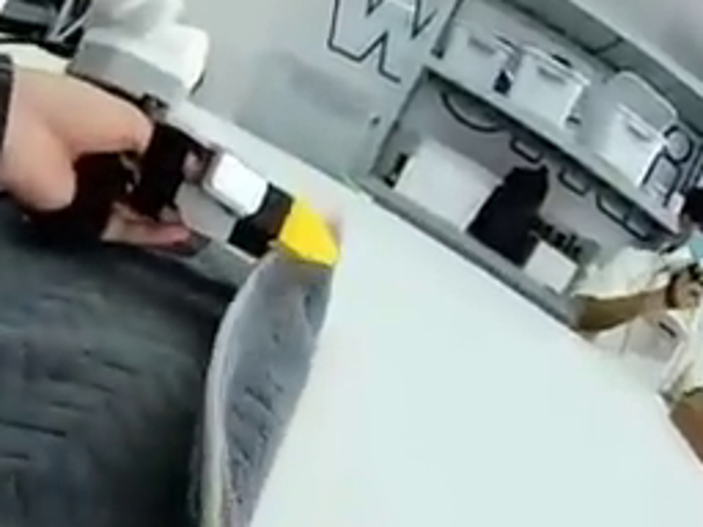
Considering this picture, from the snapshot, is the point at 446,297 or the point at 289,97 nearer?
the point at 446,297

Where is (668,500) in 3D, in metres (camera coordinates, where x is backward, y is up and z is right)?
(-0.518, -0.238, 0.357)

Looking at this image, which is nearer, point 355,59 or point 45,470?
point 45,470

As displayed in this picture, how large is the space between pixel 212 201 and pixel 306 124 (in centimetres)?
272.6

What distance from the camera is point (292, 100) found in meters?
2.89

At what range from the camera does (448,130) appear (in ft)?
9.39

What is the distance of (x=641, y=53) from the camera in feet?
7.09

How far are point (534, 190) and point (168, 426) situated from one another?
253.4 centimetres

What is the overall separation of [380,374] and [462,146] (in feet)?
8.62

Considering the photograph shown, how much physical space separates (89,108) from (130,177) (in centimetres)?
4.7

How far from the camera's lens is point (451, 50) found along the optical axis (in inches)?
92.53

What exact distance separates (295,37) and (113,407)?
2931 millimetres

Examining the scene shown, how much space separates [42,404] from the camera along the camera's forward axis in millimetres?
171

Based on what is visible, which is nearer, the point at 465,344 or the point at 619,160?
the point at 465,344

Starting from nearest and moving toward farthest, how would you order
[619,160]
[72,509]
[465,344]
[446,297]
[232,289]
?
[72,509]
[232,289]
[465,344]
[446,297]
[619,160]

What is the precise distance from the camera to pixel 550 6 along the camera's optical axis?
7.657ft

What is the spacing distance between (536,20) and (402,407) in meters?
2.75

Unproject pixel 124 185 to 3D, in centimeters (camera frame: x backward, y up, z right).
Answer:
(-28.0, 4.1, -11.5)

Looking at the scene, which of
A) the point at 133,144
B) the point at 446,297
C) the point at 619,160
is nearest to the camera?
the point at 133,144

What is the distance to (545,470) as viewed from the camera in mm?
395

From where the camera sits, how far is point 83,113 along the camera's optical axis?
24.1cm

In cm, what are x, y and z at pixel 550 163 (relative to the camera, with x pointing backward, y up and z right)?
(-283.5, 50.3, 104.3)

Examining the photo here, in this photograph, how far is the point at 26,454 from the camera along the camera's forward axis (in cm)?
14.8
